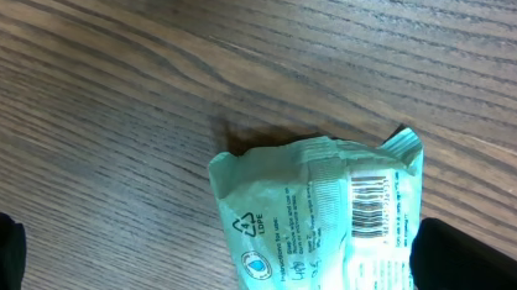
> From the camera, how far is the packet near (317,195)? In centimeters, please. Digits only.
15.3
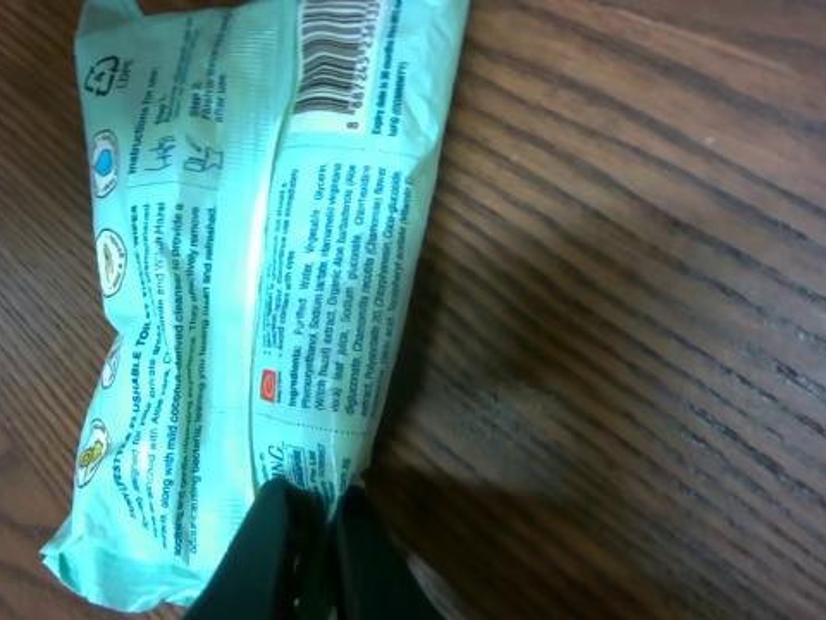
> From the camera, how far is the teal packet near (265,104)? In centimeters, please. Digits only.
10.6
